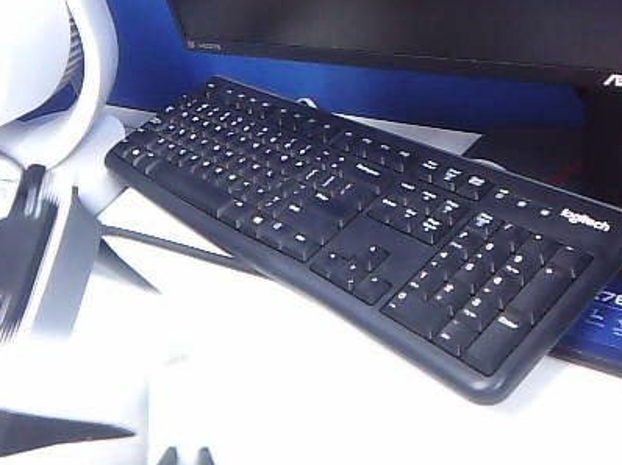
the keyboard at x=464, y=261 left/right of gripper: right
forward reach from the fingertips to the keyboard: 11 in
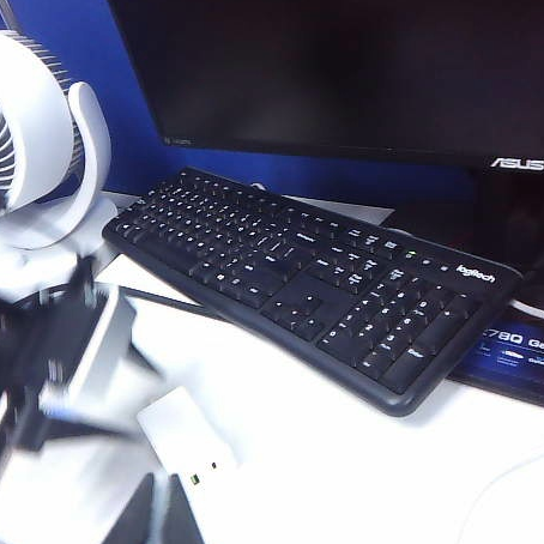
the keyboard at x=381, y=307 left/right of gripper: right
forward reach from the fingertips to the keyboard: 12 in
